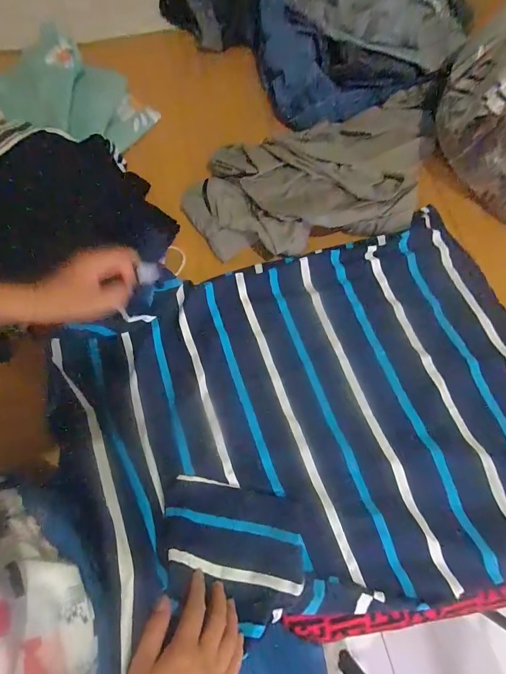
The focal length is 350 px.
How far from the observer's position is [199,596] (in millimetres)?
354

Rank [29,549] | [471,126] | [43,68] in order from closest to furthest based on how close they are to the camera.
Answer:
1. [29,549]
2. [471,126]
3. [43,68]

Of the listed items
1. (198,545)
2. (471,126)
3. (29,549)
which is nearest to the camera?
(29,549)

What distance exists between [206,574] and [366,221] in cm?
52.9

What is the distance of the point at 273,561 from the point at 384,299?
397mm

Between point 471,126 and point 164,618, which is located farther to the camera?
point 471,126

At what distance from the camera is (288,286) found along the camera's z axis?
565 millimetres

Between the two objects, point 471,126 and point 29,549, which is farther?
point 471,126

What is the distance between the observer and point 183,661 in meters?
0.295

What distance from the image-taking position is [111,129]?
0.666 meters

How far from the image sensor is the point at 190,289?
0.538 metres

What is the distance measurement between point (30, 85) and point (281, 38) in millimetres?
491

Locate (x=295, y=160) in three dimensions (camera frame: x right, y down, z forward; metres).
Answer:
(0.061, -0.270, 0.569)

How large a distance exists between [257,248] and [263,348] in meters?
0.162

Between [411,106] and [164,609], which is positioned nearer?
[164,609]

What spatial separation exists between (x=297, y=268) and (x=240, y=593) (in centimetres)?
44.4

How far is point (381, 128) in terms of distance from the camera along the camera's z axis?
0.675 m

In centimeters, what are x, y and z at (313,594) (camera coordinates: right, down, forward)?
(6.9, 30.6, 40.8)

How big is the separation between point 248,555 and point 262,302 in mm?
344

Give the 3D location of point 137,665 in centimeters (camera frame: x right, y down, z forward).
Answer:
(-10.4, 29.3, 28.9)

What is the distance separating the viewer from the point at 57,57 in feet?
2.142

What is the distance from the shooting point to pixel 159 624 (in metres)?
0.318

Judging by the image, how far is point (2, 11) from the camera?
2.949ft
